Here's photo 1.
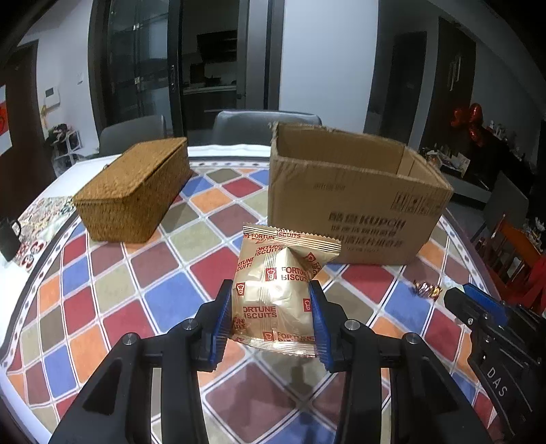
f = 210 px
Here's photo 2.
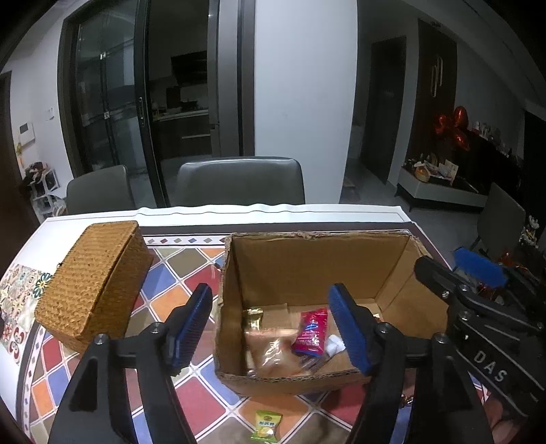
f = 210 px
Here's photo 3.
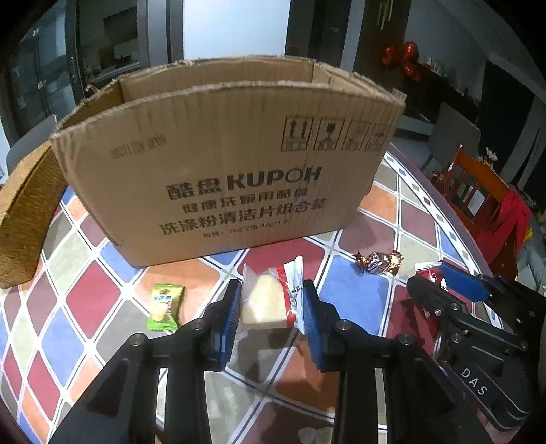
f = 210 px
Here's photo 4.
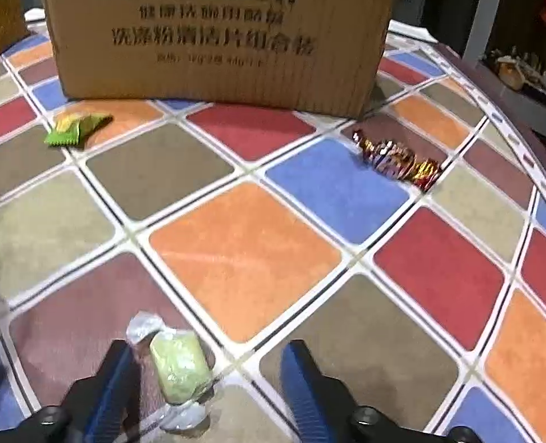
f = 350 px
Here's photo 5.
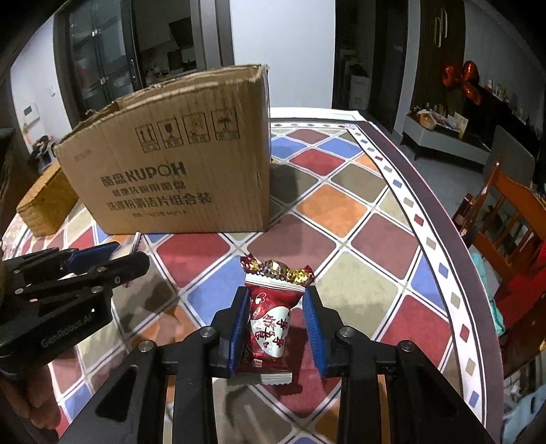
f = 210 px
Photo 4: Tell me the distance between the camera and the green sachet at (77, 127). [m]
0.187 m
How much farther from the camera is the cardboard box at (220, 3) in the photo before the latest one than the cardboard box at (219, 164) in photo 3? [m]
0.072 m
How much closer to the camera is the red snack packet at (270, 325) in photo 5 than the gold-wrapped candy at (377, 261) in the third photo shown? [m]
0.082 m
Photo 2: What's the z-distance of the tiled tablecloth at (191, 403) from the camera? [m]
0.188 m
